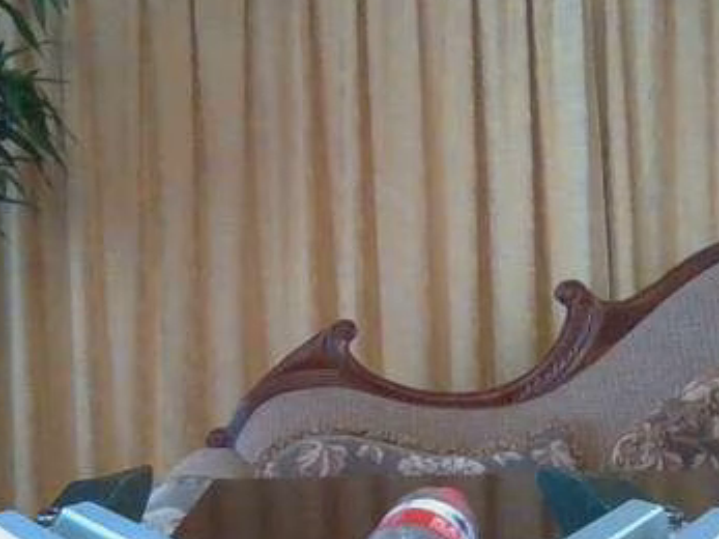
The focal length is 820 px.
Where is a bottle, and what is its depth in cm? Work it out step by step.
Position in the image: (425, 519)
Edges: (382, 520), (475, 520)
Apparent size = 475 − 382 = 93 px
Physical size ≈ 5.9 cm
Distance = focal length × physical size / apparent size = 820 × 5.9 / 93 = 52.0 cm
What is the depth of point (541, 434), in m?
1.808
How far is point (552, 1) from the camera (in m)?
2.426
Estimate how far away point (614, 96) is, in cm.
245.1
